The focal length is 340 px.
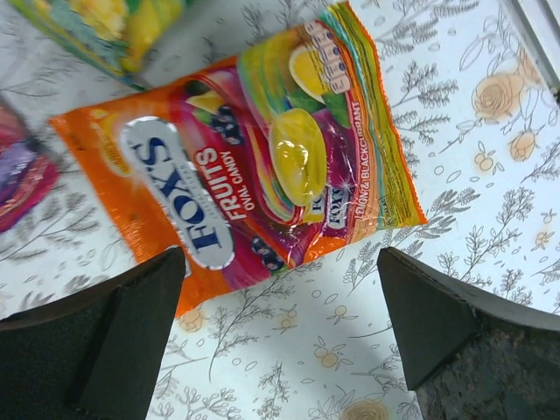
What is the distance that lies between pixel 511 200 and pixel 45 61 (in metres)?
0.306

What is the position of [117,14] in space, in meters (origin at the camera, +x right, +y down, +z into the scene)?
(-0.075, -0.090, 0.153)

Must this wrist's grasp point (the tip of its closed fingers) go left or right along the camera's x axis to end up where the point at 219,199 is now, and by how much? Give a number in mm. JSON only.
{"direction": "left", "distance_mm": 35}

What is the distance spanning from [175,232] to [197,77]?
0.091 meters

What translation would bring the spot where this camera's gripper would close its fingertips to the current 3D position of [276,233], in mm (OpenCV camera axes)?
(-3, -7, 51)

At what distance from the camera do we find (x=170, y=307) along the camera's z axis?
13.1cm

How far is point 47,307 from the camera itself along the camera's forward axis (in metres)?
0.084

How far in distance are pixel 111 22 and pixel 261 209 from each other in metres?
0.114

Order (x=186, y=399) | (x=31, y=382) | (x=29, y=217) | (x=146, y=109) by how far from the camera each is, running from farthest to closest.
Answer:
(x=186, y=399)
(x=29, y=217)
(x=146, y=109)
(x=31, y=382)

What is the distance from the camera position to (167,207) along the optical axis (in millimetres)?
202

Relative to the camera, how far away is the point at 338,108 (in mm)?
183

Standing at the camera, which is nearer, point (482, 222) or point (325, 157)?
point (325, 157)

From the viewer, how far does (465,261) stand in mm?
242

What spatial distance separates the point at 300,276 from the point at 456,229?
0.112m

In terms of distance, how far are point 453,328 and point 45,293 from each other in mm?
252

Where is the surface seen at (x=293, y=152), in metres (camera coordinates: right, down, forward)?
(0.006, -0.033, 0.184)

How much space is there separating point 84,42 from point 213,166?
8.2 cm

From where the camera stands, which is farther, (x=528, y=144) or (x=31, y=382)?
(x=528, y=144)

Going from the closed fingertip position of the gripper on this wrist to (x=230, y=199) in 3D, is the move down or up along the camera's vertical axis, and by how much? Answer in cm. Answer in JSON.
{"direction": "up", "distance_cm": 2.6}

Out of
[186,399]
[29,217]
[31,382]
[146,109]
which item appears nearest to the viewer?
[31,382]

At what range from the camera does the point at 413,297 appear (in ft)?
0.365

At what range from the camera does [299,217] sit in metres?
0.198

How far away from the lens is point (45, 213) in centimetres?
21.6

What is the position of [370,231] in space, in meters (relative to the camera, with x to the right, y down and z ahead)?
(0.054, 0.011, 0.212)

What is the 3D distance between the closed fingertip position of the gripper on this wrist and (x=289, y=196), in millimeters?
52

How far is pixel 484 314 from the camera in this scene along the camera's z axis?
0.075 meters

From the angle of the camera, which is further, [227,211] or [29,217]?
[29,217]
